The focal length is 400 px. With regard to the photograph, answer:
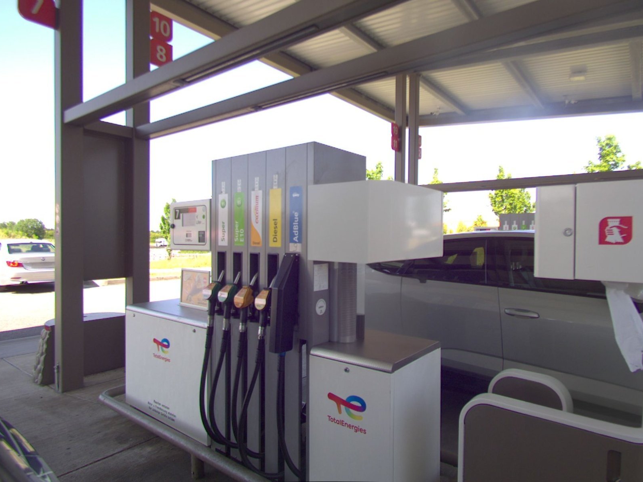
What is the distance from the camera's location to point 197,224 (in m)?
2.84

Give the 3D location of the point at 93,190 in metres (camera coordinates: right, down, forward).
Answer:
(-2.42, -0.52, 4.31)

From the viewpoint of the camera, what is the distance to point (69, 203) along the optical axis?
3.97 metres

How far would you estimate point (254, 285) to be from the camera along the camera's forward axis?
1339 centimetres

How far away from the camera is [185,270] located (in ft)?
11.2

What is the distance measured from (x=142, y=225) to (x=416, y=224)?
3.68 m

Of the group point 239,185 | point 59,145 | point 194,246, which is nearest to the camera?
point 239,185

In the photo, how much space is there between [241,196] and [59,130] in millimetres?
2556

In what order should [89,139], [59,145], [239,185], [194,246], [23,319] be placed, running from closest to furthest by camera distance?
[239,185] < [194,246] < [59,145] < [89,139] < [23,319]

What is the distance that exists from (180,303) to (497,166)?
798 inches

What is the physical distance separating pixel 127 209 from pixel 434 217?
3.92m

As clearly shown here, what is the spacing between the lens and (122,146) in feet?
14.8

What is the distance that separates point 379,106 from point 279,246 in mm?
960

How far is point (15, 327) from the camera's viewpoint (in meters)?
7.02

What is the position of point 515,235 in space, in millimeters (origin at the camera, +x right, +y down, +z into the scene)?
(1496, -40, 3071)

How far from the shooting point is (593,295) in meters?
2.57

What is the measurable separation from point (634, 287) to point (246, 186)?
245 centimetres

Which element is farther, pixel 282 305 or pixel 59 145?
pixel 282 305

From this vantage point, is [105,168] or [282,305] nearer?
[105,168]

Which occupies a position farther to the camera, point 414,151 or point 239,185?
point 414,151

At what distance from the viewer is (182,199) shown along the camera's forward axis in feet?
9.70

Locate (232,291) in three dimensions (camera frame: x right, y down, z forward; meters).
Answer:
(-2.65, 1.46, 12.06)

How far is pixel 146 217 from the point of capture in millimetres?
4598
